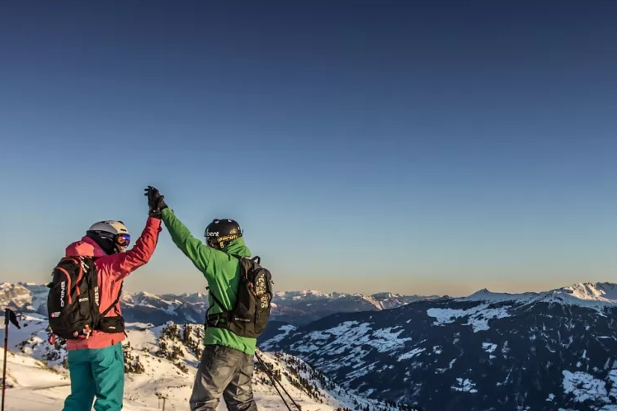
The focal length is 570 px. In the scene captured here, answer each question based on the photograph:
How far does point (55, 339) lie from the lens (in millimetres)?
6990

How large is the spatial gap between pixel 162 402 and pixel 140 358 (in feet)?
82.0

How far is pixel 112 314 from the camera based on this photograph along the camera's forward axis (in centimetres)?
694

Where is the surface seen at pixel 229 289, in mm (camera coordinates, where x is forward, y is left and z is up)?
(6829, 893, -1039)

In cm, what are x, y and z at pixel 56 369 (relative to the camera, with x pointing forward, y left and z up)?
(4810, 2025, -1377)

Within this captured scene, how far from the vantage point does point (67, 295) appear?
255 inches

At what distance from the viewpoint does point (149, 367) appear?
61338mm

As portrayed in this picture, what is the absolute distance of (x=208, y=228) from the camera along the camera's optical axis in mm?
7300

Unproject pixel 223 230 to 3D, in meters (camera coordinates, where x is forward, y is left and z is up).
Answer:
(7.18, 1.00, -0.36)

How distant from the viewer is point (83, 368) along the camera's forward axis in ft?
22.6

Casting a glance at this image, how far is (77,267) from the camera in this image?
22.0 ft

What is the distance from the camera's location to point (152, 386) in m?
52.8

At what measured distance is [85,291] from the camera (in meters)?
6.65
